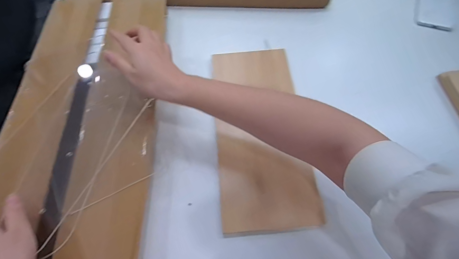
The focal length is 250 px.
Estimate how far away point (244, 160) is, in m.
0.429
